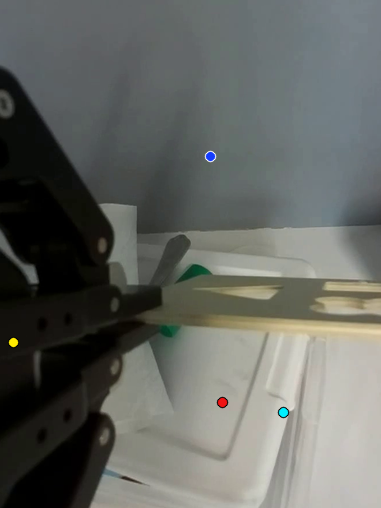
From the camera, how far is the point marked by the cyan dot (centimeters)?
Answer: 28
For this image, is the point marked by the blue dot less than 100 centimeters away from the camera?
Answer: Yes
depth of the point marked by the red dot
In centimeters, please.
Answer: 29
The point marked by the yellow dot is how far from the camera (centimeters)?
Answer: 8
